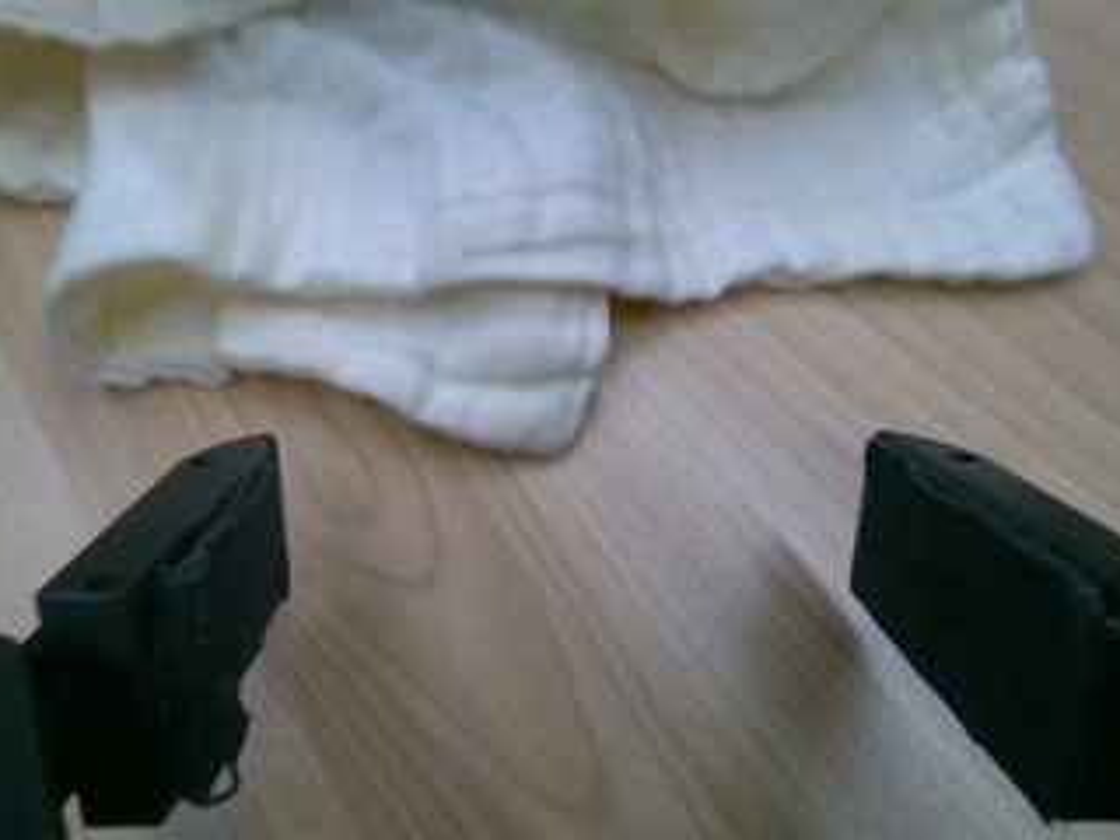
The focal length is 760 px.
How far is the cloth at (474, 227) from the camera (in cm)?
12.9
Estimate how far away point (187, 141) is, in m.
0.124
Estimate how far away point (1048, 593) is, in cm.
6.3
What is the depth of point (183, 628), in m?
0.062
